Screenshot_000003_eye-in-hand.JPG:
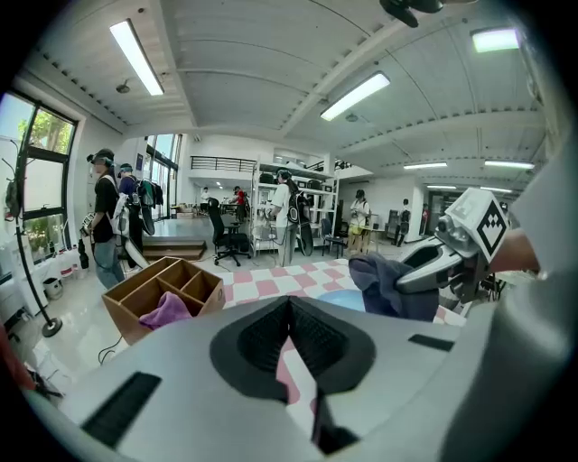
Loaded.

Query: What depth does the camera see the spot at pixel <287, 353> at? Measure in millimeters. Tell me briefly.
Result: The camera is 198 millimetres from the spot at pixel <287, 353>.
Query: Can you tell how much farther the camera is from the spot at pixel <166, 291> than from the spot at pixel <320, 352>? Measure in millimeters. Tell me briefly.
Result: The spot at pixel <166, 291> is 131 millimetres farther back.
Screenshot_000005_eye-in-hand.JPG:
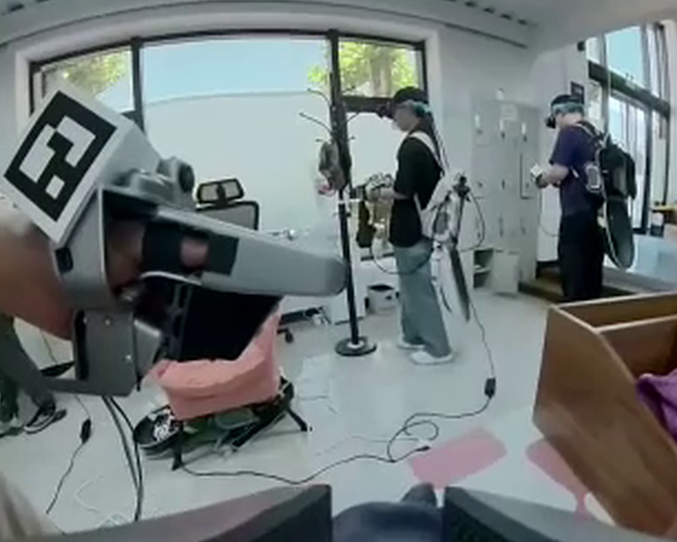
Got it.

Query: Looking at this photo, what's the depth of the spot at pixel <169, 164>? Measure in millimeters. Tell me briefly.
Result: Somewhere near 202 millimetres.
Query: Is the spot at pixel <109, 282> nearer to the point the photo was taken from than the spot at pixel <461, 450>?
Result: yep
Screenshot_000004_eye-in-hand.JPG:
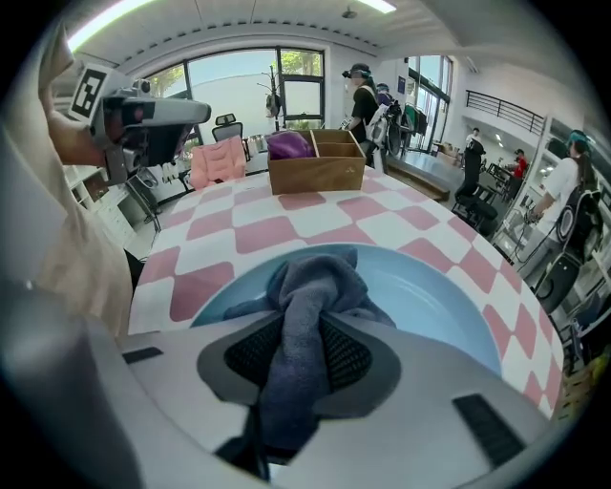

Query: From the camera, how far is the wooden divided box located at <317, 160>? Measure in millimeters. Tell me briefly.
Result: It's about 250 millimetres away.
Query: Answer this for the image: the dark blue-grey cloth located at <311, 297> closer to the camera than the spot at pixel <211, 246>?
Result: yep
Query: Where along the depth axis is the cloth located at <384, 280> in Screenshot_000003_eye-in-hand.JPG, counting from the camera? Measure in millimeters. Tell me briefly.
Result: About 157 millimetres from the camera.
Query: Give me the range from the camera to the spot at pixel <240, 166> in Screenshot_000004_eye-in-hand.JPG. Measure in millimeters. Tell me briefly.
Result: Depth: 1360 millimetres.
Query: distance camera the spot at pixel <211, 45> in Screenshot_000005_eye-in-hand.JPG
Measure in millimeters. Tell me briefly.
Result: The depth is 2644 millimetres.
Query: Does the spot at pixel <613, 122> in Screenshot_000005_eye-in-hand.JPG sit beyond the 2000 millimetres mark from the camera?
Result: yep
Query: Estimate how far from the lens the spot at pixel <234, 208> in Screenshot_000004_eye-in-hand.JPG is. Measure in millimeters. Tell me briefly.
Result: About 261 millimetres from the camera.
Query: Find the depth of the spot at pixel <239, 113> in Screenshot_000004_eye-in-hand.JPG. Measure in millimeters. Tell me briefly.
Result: It's 2077 millimetres away.
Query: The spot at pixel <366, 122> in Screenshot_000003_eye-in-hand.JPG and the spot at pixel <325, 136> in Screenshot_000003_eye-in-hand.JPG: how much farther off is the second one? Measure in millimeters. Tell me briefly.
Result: Around 892 millimetres deeper.
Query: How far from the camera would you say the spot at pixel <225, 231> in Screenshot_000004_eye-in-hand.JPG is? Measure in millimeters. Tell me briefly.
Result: I'd say 212 millimetres.
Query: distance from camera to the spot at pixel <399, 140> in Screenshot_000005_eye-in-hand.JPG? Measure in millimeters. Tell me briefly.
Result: I'd say 3258 millimetres.
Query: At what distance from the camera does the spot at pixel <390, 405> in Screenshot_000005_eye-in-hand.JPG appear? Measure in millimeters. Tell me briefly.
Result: Roughly 1607 millimetres from the viewpoint.
